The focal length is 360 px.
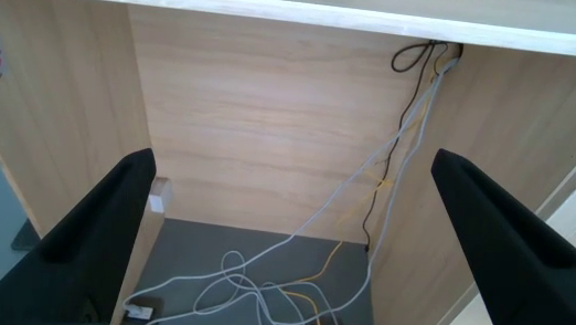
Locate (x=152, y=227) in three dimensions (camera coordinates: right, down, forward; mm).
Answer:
(-465, 222, 1233)

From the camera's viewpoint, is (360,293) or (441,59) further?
(360,293)

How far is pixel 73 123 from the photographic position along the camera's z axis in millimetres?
697

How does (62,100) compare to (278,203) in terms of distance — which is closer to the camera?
(62,100)

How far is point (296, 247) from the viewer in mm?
1308

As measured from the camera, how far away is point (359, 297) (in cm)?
120.5

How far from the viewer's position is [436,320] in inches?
30.65

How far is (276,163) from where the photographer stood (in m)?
1.146

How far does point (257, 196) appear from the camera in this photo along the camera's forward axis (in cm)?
124.6

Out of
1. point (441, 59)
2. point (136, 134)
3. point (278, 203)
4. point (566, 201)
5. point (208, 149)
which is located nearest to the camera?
point (566, 201)

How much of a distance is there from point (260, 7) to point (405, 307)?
2.799 ft

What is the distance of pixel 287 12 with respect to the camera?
0.341 meters

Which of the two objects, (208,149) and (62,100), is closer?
(62,100)

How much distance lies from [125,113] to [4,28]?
409mm

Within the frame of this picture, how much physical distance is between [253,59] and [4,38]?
529mm

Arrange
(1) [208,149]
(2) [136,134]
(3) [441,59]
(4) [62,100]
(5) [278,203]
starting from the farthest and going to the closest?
(5) [278,203] > (1) [208,149] > (2) [136,134] > (3) [441,59] > (4) [62,100]

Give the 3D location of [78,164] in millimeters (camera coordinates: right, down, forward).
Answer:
(-431, 4, 734)

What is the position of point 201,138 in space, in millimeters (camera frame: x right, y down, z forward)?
(-262, -70, 1096)

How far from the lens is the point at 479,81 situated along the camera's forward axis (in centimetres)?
74.2

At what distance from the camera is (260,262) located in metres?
1.255

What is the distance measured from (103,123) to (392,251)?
842 millimetres

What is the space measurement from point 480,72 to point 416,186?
33.3cm

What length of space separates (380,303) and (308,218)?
0.360 metres
